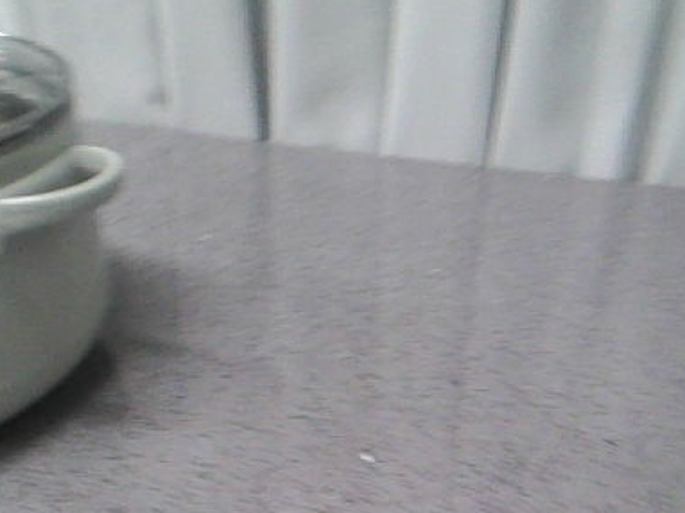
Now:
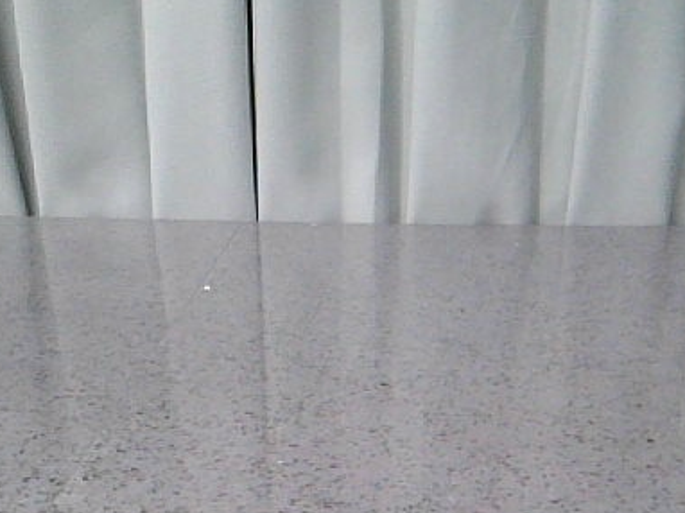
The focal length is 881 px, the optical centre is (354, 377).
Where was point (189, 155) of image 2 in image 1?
[428, 91]
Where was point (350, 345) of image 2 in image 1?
[578, 378]
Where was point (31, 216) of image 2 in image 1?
[266, 140]
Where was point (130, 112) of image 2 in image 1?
[373, 41]
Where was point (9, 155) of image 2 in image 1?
[252, 76]
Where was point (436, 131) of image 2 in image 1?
out of view
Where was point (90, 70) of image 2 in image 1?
out of view
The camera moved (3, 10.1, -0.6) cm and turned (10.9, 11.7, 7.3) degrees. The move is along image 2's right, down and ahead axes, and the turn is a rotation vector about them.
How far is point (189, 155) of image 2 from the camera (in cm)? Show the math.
Same point in image 1: (428, 91)
Lens distortion: small
With the camera's turn undone = (428, 91) rotated by (-10.9, -11.7, -7.3) degrees = (223, 271)
Shift in y = 271 − 155 = 116 px
Pixels from centre = 271 − 377 = -106 px
Depth = (focal length × move down − pixels from centre × move ahead) ÷ shift = (881 × 10.1 − (-106) × (-0.6)) ÷ 116 = (8898.1 − 63.6) ÷ 116 = 8834.5 ÷ 116 = 76.2 cm
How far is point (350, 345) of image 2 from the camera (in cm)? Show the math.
Same point in image 1: (578, 378)
Lens distortion: small
With the camera's turn undone = (578, 378) rotated by (-10.9, -11.7, -7.3) degrees = (404, 528)
Shift in y = 528 − 345 = 183 px
Pixels from centre = 528 − 377 = 151 px
Depth = (focal length × move down − pixels from centre × move ahead) ÷ shift = (881 × 10.1 − 151 × (-0.6)) ÷ 183 = (8898.1 − (-90.6)) ÷ 183 = 8988.7 ÷ 183 = 49.1 cm
